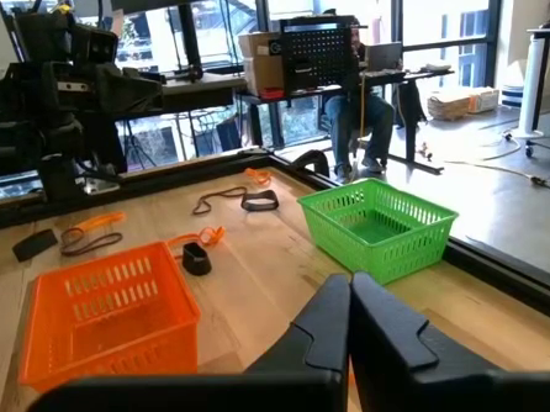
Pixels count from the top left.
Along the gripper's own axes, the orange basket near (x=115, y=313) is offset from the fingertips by 20 centimeters to the left, 16 centimeters down and 23 centimeters forward.
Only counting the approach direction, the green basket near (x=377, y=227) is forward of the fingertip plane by 37 centimeters.
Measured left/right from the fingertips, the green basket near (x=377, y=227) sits 7 centimeters to the right.
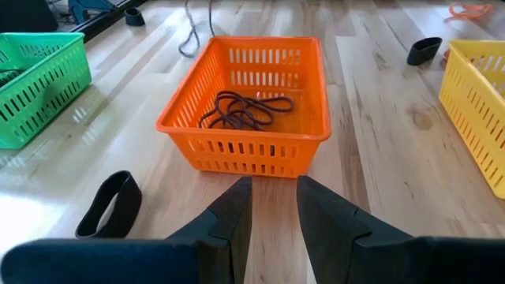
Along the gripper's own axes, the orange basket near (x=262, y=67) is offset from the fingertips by 0 centimeters to the left, 4 centimeters up and 19 centimeters forward.
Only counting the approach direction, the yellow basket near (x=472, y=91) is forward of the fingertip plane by 12 centimeters.
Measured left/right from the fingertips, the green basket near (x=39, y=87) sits 22 centimeters to the left.
